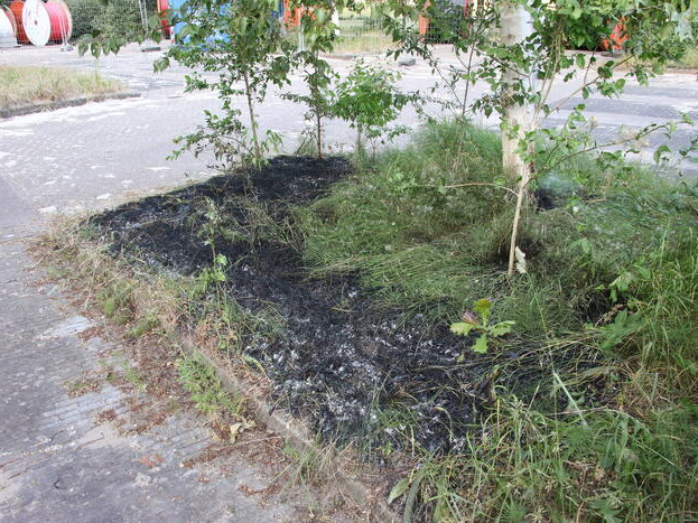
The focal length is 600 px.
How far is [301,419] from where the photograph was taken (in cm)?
262

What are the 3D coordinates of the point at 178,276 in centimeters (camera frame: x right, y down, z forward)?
(-106, 9, 372)

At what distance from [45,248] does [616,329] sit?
398 centimetres

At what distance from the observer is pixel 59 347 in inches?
132

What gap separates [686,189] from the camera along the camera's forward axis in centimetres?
367

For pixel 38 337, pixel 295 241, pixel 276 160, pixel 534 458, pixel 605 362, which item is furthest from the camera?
pixel 276 160

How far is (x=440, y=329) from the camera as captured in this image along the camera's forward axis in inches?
120

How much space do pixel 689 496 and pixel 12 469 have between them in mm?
2567

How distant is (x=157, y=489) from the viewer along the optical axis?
241 cm

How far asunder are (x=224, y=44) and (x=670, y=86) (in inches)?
423

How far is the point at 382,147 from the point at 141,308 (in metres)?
3.58

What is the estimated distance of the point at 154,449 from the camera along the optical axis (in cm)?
262

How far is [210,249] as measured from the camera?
13.4ft

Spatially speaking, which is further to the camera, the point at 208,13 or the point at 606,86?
the point at 208,13

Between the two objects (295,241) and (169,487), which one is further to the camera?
(295,241)

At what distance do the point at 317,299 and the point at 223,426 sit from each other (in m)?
0.97

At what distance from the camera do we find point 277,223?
436 cm

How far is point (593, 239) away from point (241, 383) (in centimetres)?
221

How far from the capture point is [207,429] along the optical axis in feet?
8.94

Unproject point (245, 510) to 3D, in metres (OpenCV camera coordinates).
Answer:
(-0.40, 0.96, 2.32)

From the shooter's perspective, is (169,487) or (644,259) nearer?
(169,487)

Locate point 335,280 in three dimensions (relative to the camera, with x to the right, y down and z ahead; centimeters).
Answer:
(-8, 11, 363)

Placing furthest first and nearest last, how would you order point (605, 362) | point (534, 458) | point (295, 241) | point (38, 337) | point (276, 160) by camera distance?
point (276, 160) → point (295, 241) → point (38, 337) → point (605, 362) → point (534, 458)
